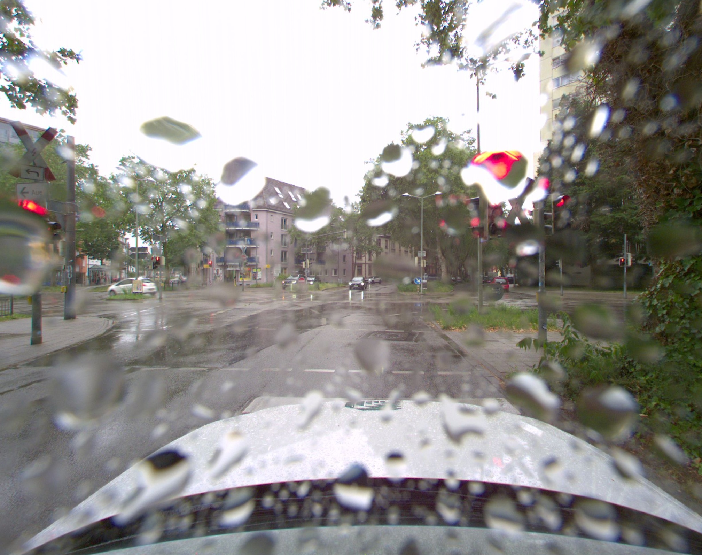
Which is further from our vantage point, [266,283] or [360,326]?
[266,283]

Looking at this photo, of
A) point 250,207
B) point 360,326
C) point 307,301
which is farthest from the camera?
point 250,207

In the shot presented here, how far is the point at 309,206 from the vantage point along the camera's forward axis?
56.9 metres

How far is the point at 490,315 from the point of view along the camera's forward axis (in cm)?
1027

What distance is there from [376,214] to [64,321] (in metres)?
29.6

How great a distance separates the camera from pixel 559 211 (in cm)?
652

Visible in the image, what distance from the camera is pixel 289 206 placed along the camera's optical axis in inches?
2317

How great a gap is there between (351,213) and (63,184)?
58.8 meters

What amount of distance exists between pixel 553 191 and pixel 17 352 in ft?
37.5

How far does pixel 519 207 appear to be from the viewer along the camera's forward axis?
22.5ft

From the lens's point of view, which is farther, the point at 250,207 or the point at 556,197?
the point at 250,207

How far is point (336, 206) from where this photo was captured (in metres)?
56.2

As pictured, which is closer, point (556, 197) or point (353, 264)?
point (556, 197)

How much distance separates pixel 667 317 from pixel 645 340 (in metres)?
0.36

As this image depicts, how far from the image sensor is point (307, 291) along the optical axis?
3297 centimetres

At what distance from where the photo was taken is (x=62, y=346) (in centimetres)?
796

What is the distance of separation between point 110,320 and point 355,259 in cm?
6226

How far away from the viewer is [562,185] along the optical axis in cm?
644

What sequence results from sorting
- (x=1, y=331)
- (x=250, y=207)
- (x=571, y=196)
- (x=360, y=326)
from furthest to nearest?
(x=250, y=207) → (x=1, y=331) → (x=360, y=326) → (x=571, y=196)

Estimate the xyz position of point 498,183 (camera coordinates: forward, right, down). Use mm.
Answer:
(6683, 3008, -1882)

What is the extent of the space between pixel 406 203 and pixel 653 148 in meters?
31.9

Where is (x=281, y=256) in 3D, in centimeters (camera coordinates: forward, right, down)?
(5681, -1140, -338)

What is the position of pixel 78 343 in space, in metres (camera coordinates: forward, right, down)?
(8.27, -6.36, 1.51)
